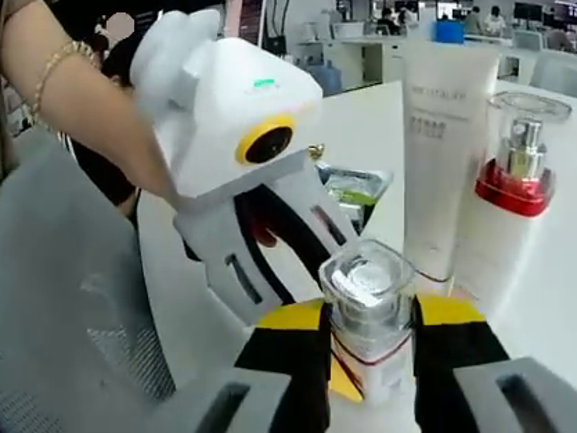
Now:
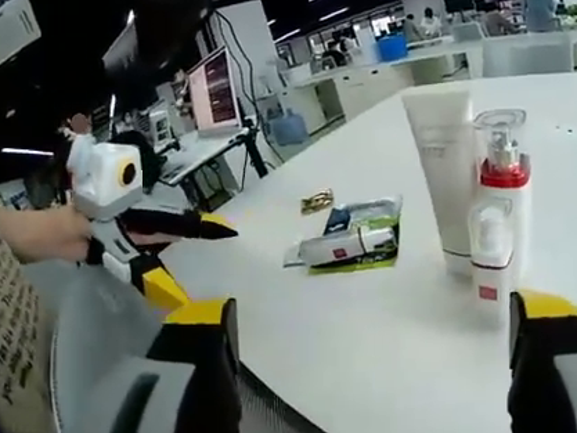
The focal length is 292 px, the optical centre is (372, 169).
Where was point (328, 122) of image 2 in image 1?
[365, 85]
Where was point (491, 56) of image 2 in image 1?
[544, 69]
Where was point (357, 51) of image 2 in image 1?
[414, 26]
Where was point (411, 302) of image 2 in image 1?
hidden
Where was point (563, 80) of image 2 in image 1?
out of view
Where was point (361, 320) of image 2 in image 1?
hidden
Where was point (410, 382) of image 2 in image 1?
hidden
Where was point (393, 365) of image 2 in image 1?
hidden
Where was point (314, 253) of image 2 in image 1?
hidden
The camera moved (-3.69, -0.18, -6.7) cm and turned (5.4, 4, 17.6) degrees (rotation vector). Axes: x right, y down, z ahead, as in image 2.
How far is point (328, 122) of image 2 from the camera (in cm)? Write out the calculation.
Same point in image 1: (365, 85)
Lens distortion: small
With the camera's turn undone = (365, 85) rotated by (-5.4, -4, -17.6) degrees = (325, 122)
Disparity in x = 325 - 328 = -3 px, too small to triangulate
Estimated depth ≈ 397.3 cm
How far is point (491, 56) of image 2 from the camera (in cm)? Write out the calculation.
Same point in image 1: (544, 69)
Lens distortion: too large to triangulate
Estimated depth ≈ 117.1 cm
